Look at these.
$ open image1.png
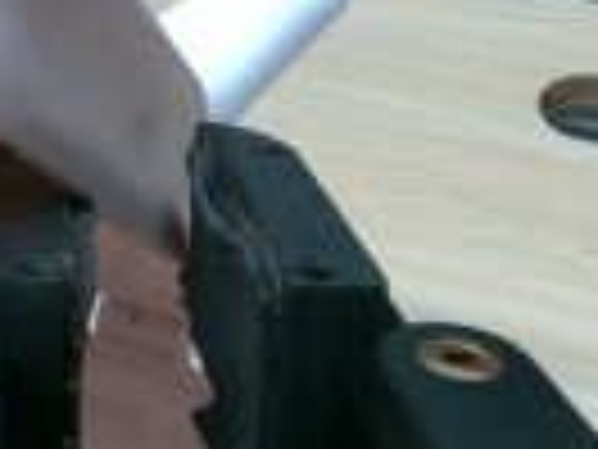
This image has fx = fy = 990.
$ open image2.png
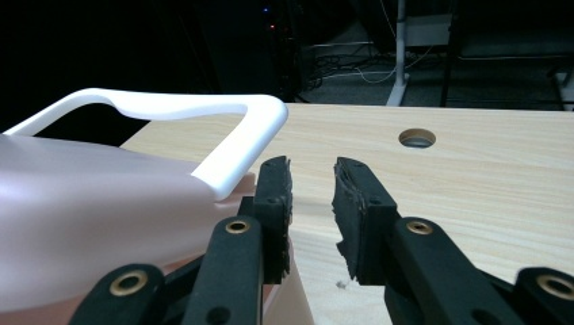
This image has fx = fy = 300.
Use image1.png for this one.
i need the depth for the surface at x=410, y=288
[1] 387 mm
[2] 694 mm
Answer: [1] 387 mm
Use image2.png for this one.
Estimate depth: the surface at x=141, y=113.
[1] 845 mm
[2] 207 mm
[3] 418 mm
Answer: [2] 207 mm
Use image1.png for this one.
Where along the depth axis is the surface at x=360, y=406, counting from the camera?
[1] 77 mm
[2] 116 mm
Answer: [1] 77 mm
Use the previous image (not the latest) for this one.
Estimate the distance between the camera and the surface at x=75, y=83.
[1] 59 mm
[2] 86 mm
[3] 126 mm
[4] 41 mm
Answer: [2] 86 mm
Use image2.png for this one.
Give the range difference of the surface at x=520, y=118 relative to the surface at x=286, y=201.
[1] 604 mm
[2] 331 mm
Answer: [2] 331 mm
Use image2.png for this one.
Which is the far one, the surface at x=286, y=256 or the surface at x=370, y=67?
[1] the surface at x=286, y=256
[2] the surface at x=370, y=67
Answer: [2] the surface at x=370, y=67
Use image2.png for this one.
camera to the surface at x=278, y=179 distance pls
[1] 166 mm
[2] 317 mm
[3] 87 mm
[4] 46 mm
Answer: [3] 87 mm
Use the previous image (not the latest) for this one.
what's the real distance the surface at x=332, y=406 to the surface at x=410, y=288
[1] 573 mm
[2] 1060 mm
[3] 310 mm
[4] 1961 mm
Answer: [3] 310 mm
